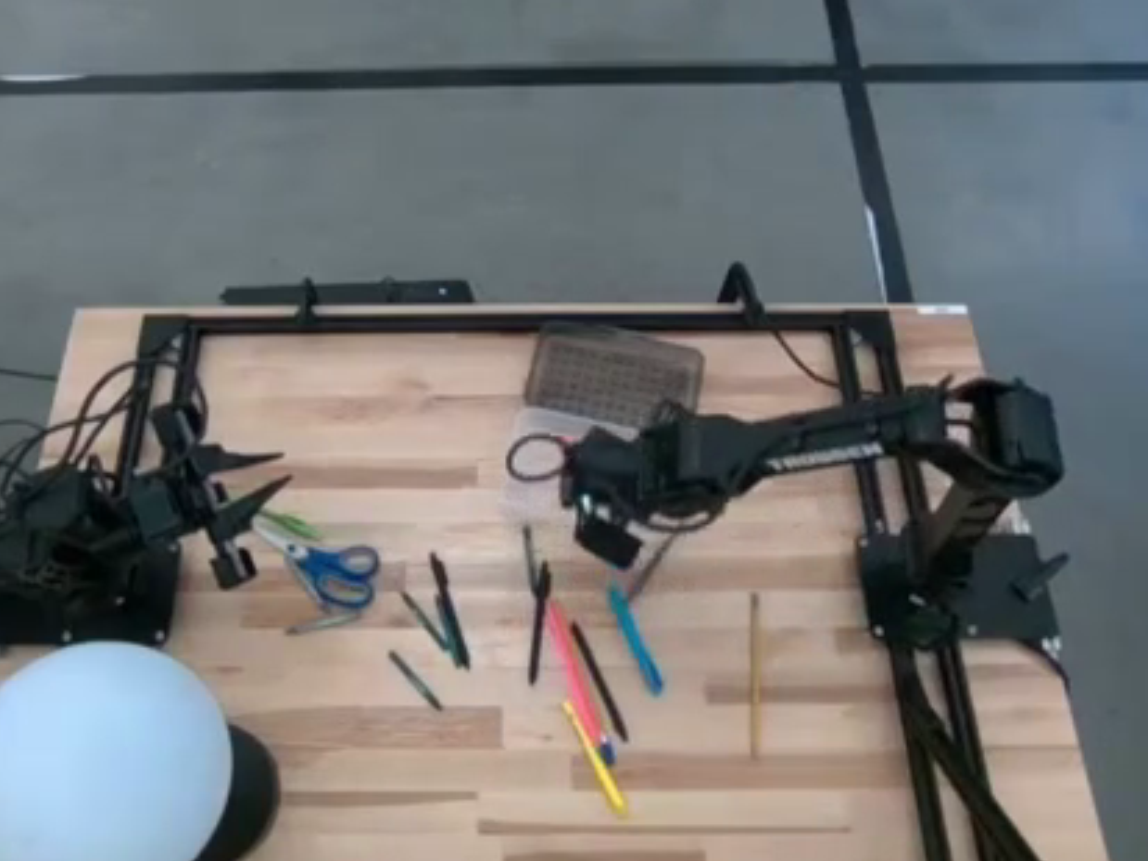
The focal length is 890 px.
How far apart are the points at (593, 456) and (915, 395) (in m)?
0.273
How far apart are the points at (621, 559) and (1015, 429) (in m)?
0.396
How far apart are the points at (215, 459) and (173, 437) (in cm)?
4.2
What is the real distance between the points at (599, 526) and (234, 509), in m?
0.368
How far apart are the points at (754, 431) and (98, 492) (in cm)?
58.5
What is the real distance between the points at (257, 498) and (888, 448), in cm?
55.4
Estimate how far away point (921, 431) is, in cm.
66.7
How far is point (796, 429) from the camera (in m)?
0.730
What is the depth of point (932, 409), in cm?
67.4
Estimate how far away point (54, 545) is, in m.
0.817
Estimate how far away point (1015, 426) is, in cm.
67.8
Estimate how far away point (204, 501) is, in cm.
83.8
